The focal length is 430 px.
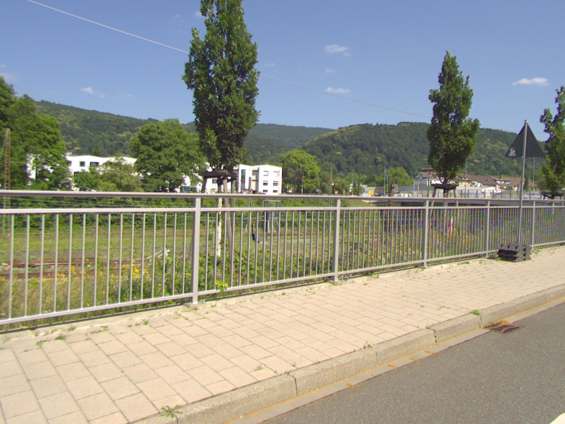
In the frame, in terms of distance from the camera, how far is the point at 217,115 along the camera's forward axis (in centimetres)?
737

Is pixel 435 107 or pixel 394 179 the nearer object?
pixel 435 107

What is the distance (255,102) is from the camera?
7.49 metres

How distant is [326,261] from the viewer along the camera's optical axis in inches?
310

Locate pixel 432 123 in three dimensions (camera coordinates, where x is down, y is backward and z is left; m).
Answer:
(-2.35, -11.82, -4.13)

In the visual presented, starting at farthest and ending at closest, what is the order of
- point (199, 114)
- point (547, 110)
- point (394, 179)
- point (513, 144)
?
1. point (394, 179)
2. point (547, 110)
3. point (513, 144)
4. point (199, 114)

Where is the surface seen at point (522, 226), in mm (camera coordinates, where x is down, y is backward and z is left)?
(357, -10903, -6040)

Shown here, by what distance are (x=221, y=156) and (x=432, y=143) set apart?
22.9 feet

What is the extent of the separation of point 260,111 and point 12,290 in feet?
109

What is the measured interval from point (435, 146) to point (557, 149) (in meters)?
7.41

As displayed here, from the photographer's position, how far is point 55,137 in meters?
74.3

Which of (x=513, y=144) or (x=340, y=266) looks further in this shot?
(x=513, y=144)

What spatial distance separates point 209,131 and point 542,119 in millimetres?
14394

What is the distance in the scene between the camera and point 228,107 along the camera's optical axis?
7377 millimetres

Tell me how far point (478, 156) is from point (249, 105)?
767 cm

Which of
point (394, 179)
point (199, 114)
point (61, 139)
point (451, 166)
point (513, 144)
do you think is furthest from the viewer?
point (61, 139)

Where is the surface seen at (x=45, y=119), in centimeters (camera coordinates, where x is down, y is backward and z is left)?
(-1539, -7339, 4113)

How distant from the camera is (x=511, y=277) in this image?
744 cm

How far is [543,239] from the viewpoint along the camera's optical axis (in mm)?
11697

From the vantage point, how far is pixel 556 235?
482 inches

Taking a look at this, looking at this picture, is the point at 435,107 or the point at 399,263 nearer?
the point at 399,263

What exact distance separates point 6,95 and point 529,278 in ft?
278

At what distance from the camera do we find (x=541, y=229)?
11527 millimetres
